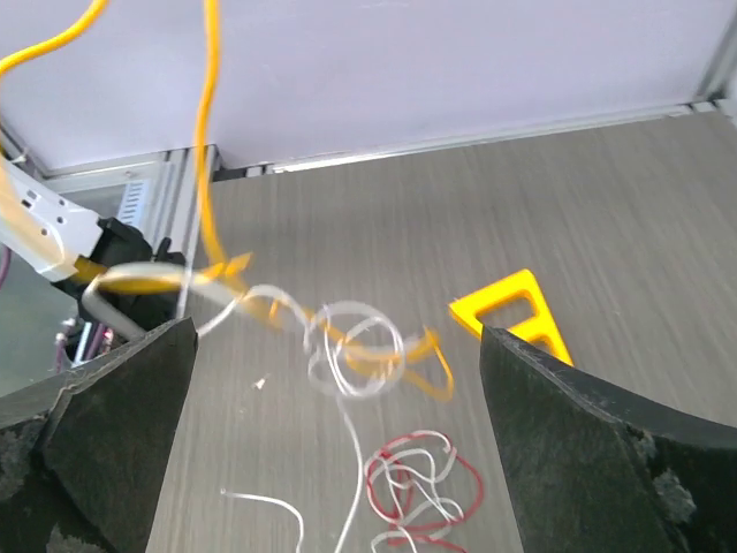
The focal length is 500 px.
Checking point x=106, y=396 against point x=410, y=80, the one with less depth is point x=106, y=396.
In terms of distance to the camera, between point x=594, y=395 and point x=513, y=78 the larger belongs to point x=513, y=78.
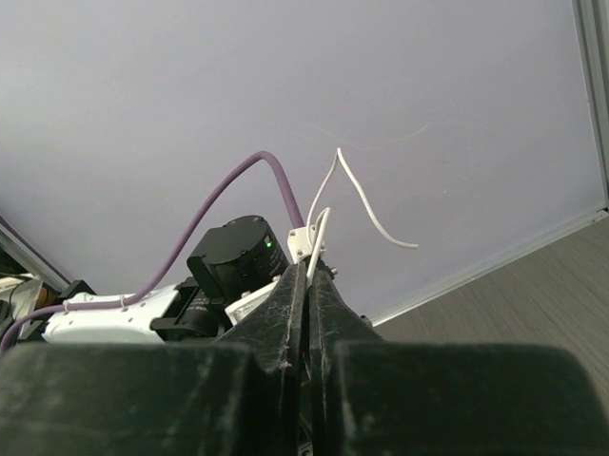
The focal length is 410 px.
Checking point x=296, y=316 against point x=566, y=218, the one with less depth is point x=296, y=316.
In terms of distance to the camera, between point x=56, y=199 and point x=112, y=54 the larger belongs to point x=56, y=199.
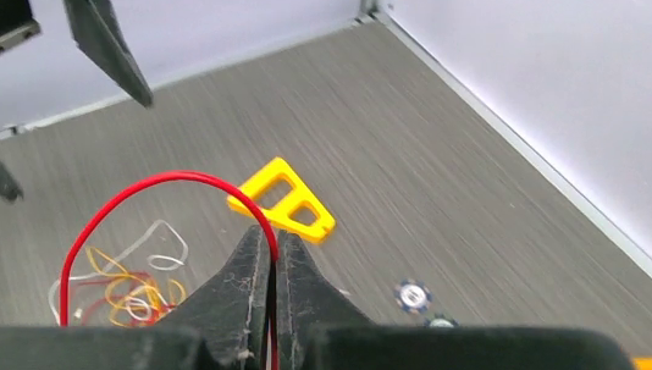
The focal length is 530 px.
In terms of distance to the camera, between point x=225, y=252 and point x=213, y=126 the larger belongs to point x=213, y=126.
